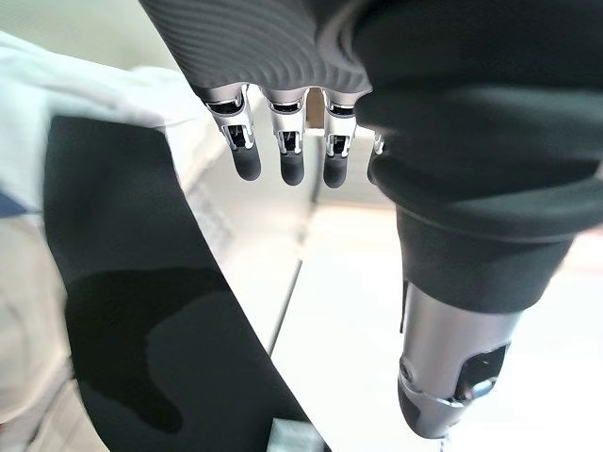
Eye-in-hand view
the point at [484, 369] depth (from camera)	68 mm
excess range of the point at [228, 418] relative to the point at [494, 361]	69 mm
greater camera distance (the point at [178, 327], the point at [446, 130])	the point at [178, 327]
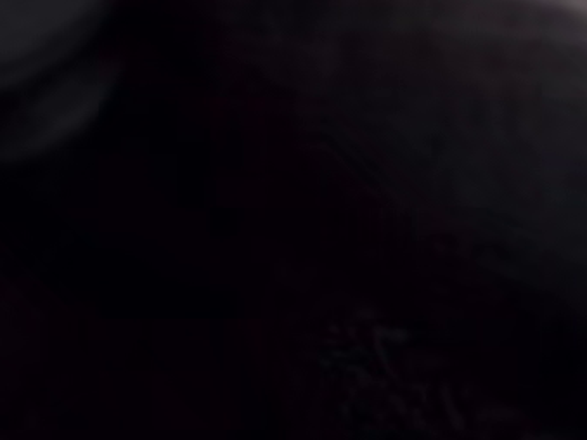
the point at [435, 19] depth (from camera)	58 mm
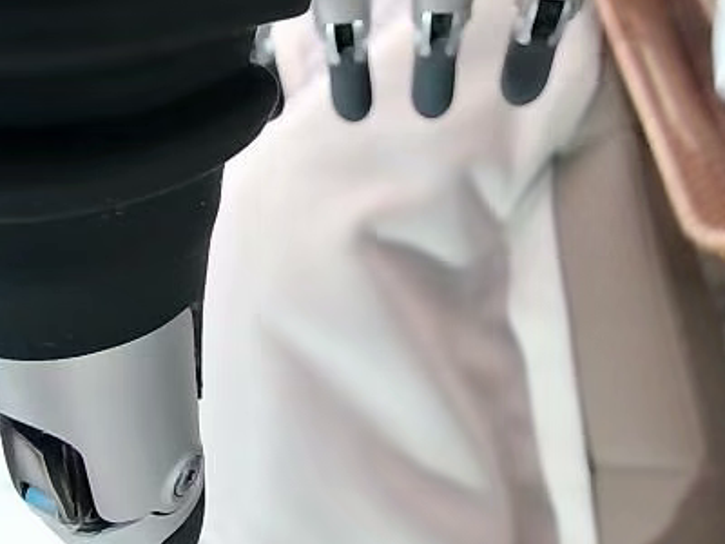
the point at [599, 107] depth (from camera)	421 mm
